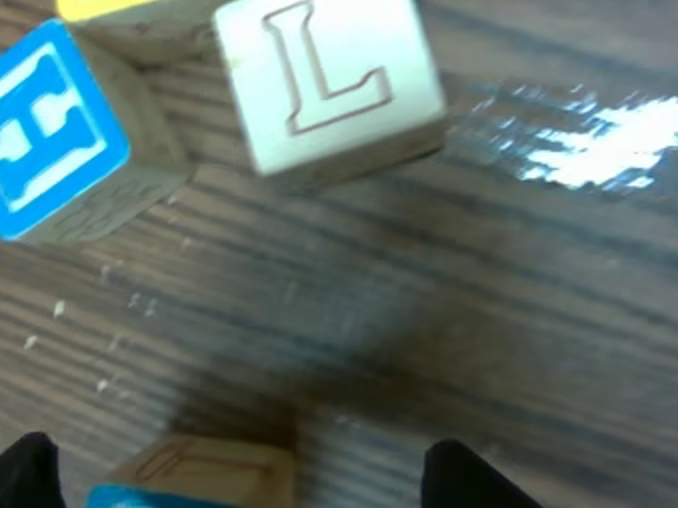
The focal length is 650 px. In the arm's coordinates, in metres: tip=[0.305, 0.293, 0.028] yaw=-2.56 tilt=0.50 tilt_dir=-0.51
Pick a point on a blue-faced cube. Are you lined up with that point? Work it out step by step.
Blue-faced cube: pixel (67, 147)
Spot straight below the gripper: (304, 408)
Gap right in the image ≈ -0.036 m
Gap up in the image ≈ 0.050 m
Image right, in the arm's axes = (cos(yaw), sin(yaw)) = (cos(-2.56), sin(-2.56)) = (-0.836, -0.549)
Image up, in the arm's axes = (-sin(yaw), cos(yaw)) = (0.549, -0.836)
Move = gap right · image right + gap up · image up = -0.036 · (-0.836, -0.549) + 0.050 · (0.549, -0.836) = (0.058, -0.022) m
Target = tip + move = (0.305, 0.293) + (0.058, -0.022) = (0.363, 0.271) m
Length of the move = √(0.058² + (-0.022)²) = 0.062 m
Lined up (within 0.02 m)? 0.062 ≥ 0.02, so no
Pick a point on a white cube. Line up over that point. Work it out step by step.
White cube: pixel (325, 45)
Spot straight below the gripper: (304, 408)
Gap right in the image ≈ 0.008 m
Gap up in the image ≈ 0.064 m
Image right, in the arm's axes = (cos(yaw), sin(yaw)) = (cos(-2.56), sin(-2.56)) = (-0.836, -0.549)
Image up, in the arm's axes = (-sin(yaw), cos(yaw)) = (0.549, -0.836)
Move = gap right · image right + gap up · image up = 0.008 · (-0.836, -0.549) + 0.064 · (0.549, -0.836) = (0.028, -0.058) m
Target = tip + move = (0.305, 0.293) + (0.028, -0.058) = (0.333, 0.235) m
Length of the move = √(0.028² + (-0.058)²) = 0.064 m
Lined up already (within 0.02 m)? 0.064 ≥ 0.02, so no
